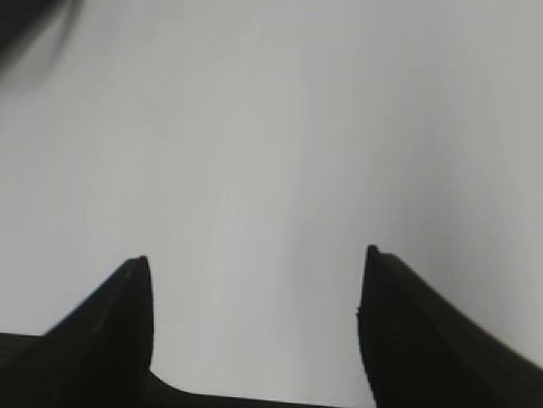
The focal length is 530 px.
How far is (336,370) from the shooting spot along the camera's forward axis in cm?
32.6

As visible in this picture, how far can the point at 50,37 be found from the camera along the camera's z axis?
0.416 meters

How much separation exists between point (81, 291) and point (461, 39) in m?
0.315

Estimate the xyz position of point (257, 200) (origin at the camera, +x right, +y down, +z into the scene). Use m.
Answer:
(-0.009, -0.002, 0.361)

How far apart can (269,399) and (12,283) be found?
7.53 inches

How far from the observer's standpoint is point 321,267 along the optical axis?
344mm

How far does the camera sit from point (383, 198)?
35.1 centimetres

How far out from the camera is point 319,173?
0.361 meters

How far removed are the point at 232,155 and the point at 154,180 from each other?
5.8 centimetres

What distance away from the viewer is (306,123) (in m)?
0.372

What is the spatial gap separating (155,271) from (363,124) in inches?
6.83

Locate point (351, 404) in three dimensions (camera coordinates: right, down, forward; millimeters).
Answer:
(47, 118, 321)

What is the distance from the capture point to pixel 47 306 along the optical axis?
357 millimetres

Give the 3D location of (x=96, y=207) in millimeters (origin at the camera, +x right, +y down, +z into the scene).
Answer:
(-123, 2, 374)

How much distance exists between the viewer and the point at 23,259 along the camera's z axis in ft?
1.210

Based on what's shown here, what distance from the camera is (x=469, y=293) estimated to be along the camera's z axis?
330mm

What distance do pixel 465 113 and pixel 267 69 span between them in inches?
5.58

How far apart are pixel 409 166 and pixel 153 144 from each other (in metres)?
0.180
